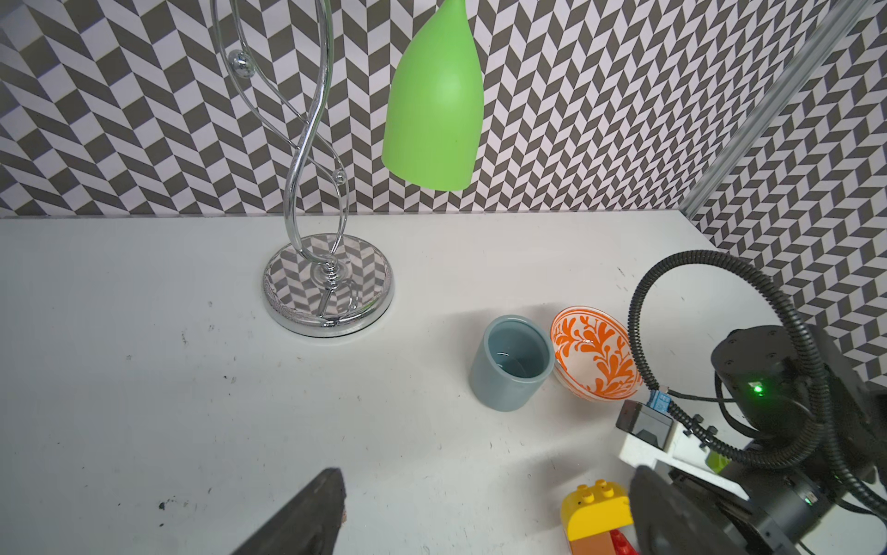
the yellow brick at x=597, y=509 left/right of gripper: right
the yellow brick at x=597, y=509 forward distance from tips along the gripper's axis: 90 millimeters
